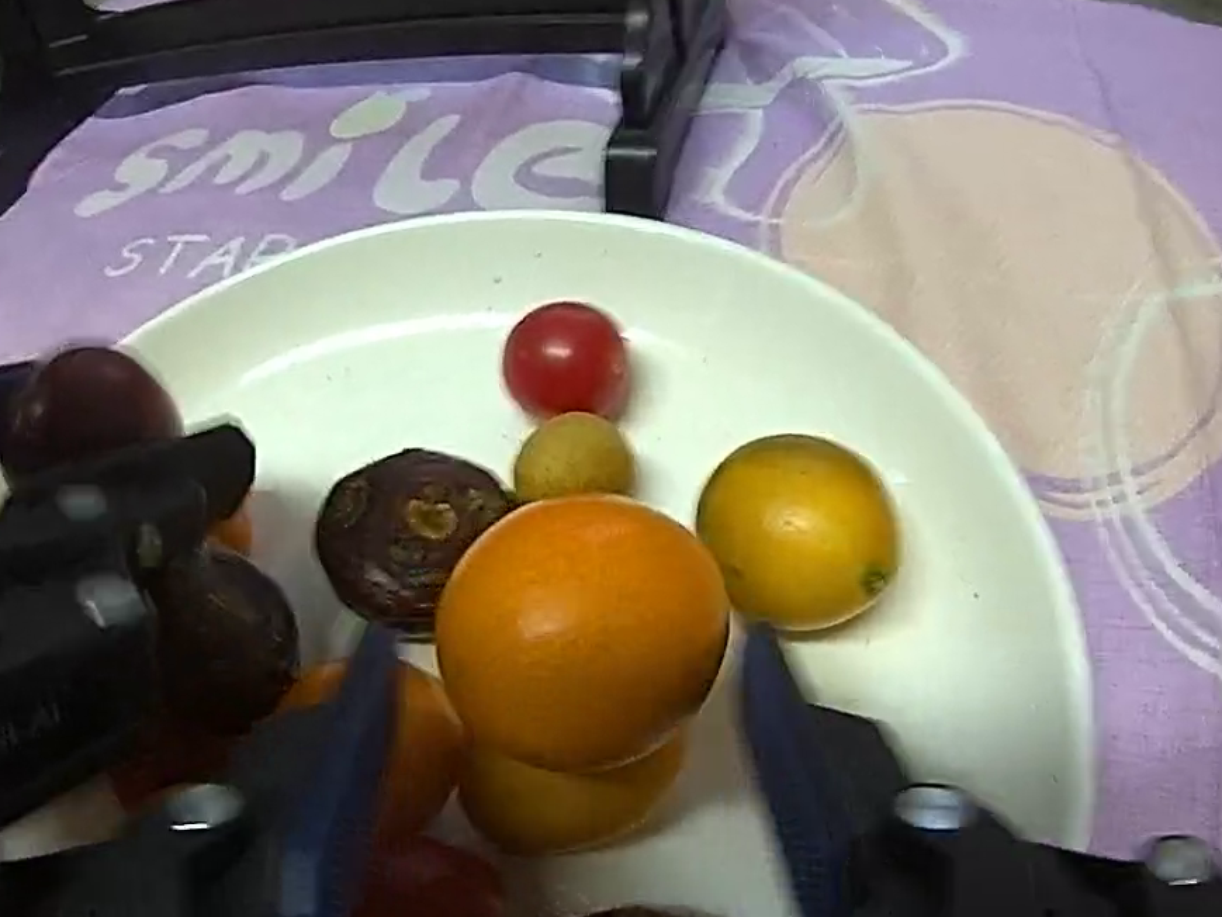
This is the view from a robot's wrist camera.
Input: Facing the lens head-on, would the white plate seen at <352, 349> be off to your right or left?
1: right
2: left
Output: 1: right
Input: If this photo were printed mirror-reversed across a two-page spread, which page would the white plate seen at <352, 349> be on, left or right?
1: left
2: right
Output: 2: right
